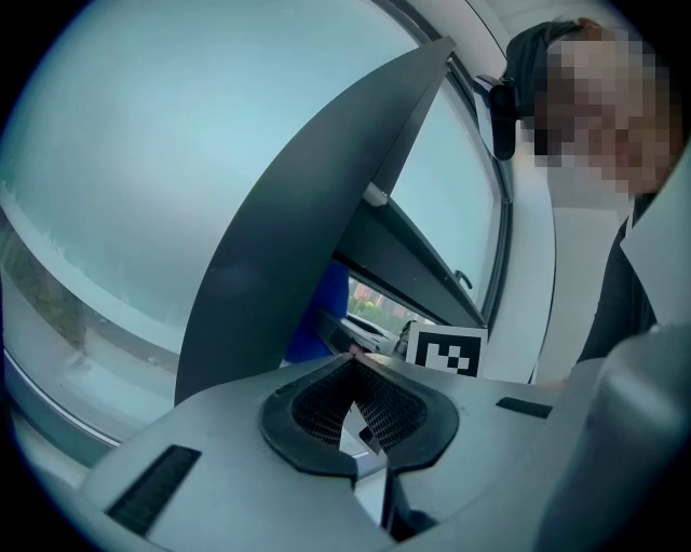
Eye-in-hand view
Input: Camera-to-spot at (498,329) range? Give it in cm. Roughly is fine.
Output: 60 centimeters
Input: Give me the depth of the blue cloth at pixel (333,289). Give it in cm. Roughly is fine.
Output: 21 centimeters
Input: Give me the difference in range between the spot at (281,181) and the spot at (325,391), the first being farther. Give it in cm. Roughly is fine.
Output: 3 centimeters
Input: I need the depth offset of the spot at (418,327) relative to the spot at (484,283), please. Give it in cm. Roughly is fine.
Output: -54 centimeters
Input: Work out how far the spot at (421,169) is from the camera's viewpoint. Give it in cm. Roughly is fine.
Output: 34 centimeters
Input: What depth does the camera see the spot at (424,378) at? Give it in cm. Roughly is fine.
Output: 7 centimeters
